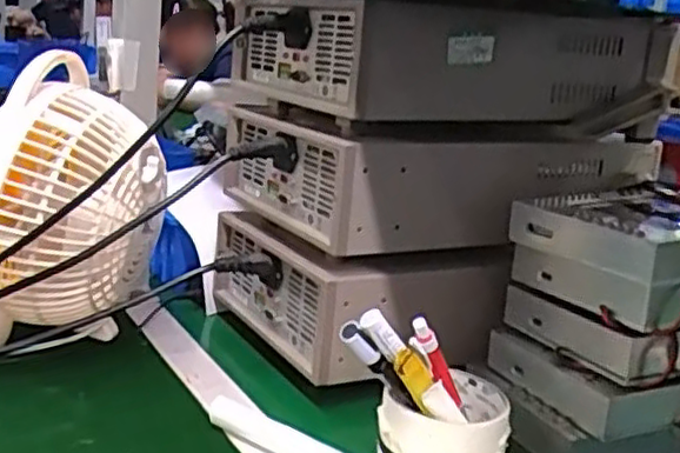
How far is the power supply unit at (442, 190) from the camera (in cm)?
74.7
